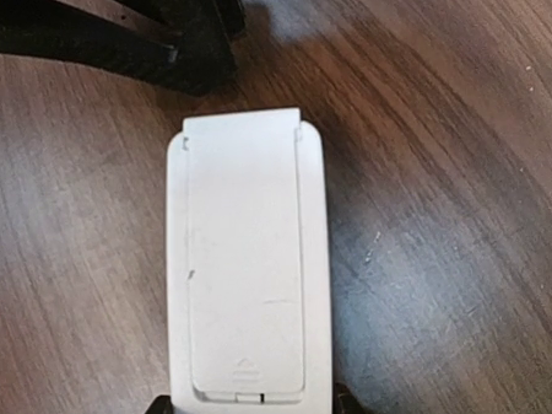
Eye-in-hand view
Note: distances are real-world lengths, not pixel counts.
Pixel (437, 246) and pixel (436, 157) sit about 2 centimeters from each other.
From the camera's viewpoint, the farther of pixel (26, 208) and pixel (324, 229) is pixel (26, 208).
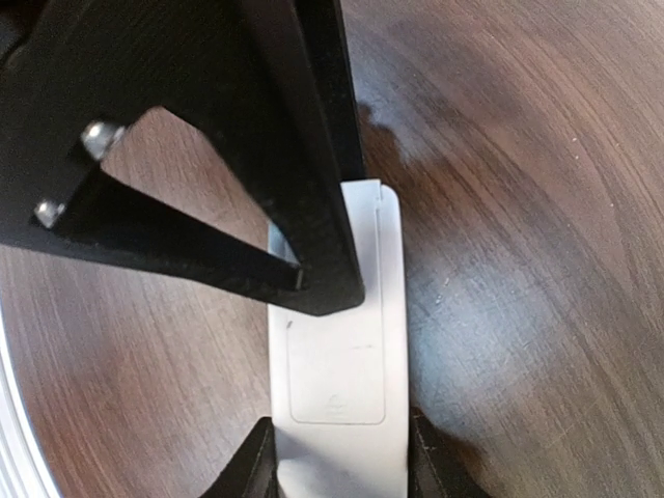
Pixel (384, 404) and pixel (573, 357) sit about 6 centimeters from each other.
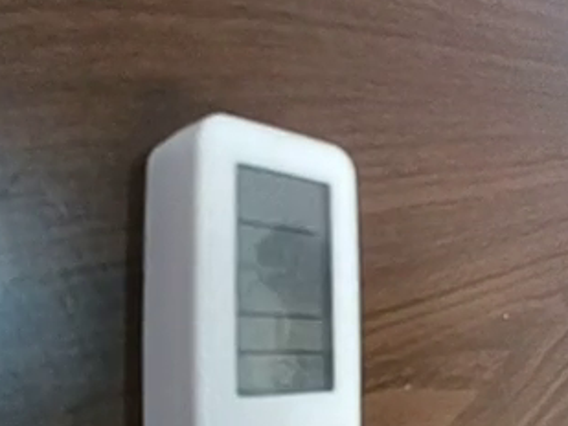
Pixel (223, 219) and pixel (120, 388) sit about 3 centimeters from each other.
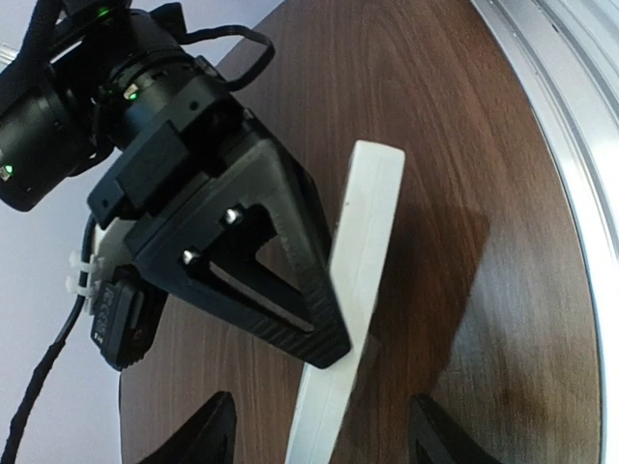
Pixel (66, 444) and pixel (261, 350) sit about 57 centimeters from each other.
